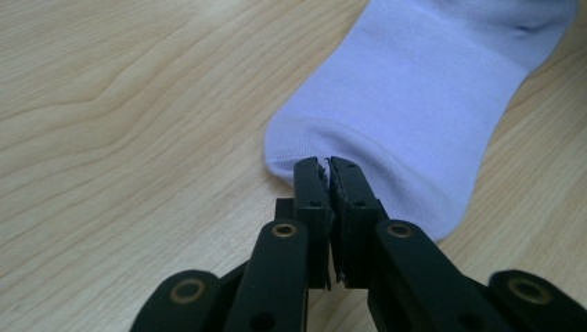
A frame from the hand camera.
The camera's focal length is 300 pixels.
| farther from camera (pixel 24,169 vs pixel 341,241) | pixel 24,169 |
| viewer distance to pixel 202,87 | 135 millimetres |
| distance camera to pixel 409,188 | 98 millimetres |
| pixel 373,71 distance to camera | 131 millimetres |
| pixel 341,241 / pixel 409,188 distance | 36 millimetres |
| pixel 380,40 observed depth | 142 millimetres |
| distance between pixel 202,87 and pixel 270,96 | 31 millimetres |
